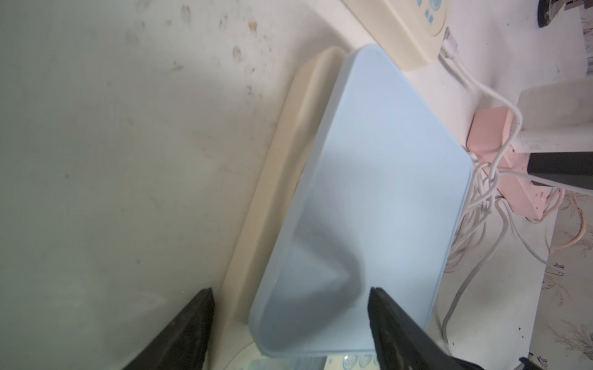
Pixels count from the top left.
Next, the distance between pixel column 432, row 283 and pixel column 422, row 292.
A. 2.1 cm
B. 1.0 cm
B. 1.0 cm
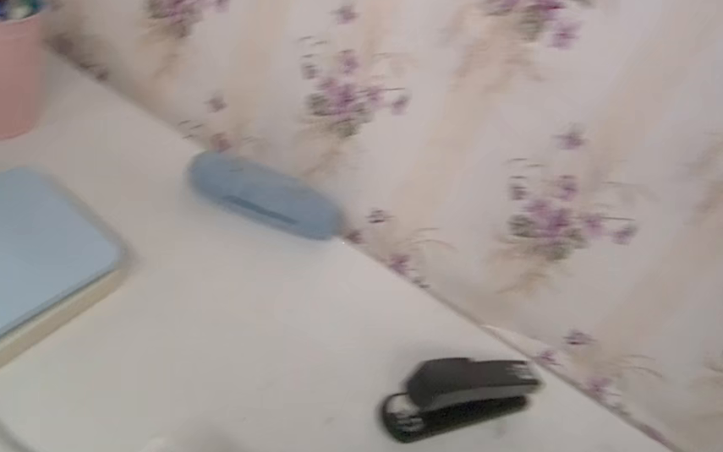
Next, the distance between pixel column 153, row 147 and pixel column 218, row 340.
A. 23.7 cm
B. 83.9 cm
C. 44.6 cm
A. 23.7 cm
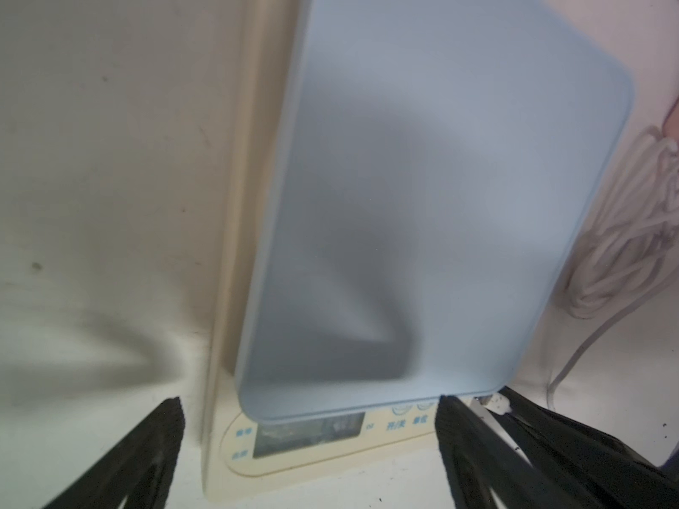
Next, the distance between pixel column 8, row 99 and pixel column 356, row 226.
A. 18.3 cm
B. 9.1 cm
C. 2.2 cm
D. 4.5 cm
B. 9.1 cm
